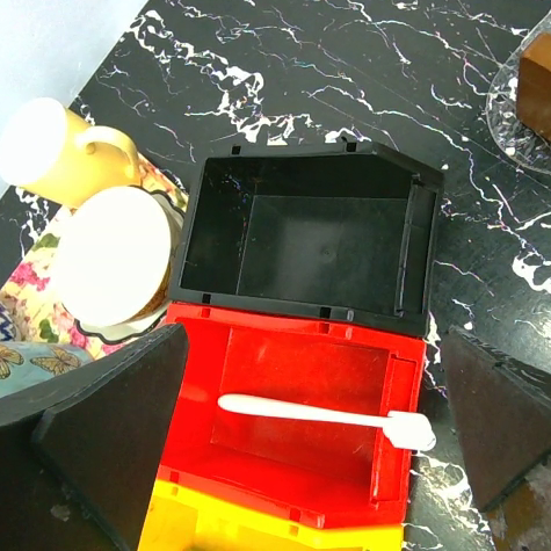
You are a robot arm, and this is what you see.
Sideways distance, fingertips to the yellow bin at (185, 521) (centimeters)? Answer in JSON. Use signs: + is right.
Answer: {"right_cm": -10.2}
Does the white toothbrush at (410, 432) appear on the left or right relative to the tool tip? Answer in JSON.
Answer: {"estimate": "right"}
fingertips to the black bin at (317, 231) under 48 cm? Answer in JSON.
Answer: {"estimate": true}
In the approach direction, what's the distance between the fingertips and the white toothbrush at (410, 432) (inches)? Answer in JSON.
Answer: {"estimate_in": 1.0}
